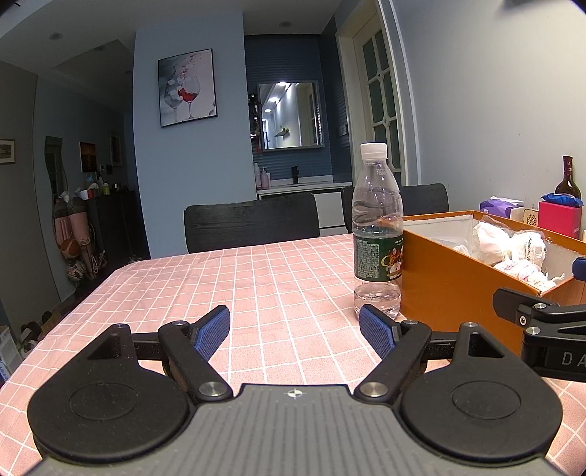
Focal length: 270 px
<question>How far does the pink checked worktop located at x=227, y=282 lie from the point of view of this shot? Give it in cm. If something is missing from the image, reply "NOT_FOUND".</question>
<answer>~52.4 cm</answer>
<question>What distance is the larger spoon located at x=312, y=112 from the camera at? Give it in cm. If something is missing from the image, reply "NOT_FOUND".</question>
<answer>NOT_FOUND</answer>
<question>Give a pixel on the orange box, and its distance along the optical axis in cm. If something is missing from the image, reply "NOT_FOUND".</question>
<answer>x=454, y=289, 23.1 cm</answer>
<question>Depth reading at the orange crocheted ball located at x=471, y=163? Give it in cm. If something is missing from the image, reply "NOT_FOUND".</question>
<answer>NOT_FOUND</answer>
